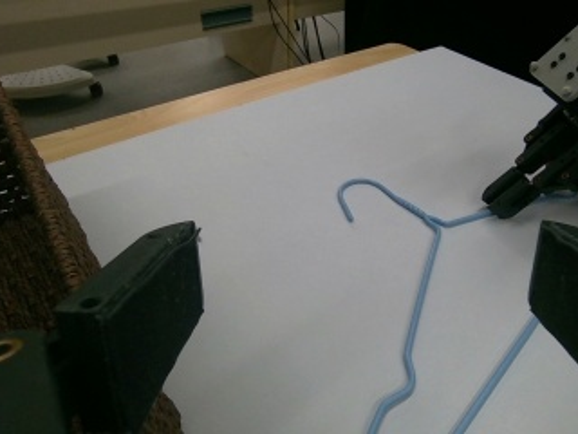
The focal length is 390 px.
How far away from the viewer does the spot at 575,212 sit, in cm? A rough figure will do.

I'd estimate 34 cm.

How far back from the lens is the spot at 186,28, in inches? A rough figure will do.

Estimated at 54 in.

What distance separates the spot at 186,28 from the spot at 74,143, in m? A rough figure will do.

I get 1.08 m.

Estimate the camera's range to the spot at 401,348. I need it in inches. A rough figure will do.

Close to 10 in.

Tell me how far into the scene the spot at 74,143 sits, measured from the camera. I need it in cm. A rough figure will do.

I'd estimate 46 cm.

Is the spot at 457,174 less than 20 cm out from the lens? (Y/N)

N

